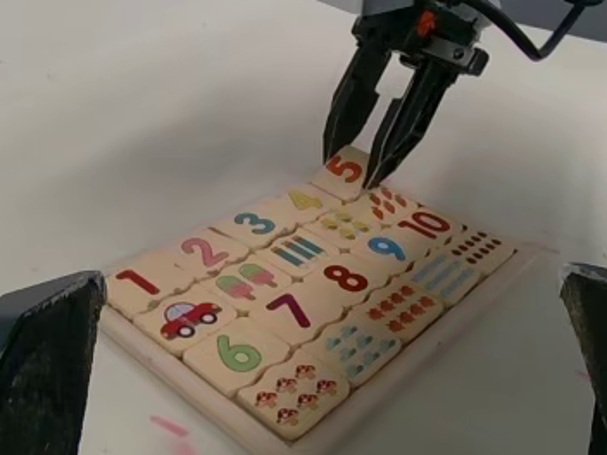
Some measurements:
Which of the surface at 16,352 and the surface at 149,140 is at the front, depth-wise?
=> surface at 16,352
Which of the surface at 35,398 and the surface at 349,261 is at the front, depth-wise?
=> surface at 35,398
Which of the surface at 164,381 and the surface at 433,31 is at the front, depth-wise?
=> surface at 164,381
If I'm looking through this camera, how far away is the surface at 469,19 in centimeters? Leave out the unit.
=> 32.5
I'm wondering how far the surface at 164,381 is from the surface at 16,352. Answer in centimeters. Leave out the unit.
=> 18.1
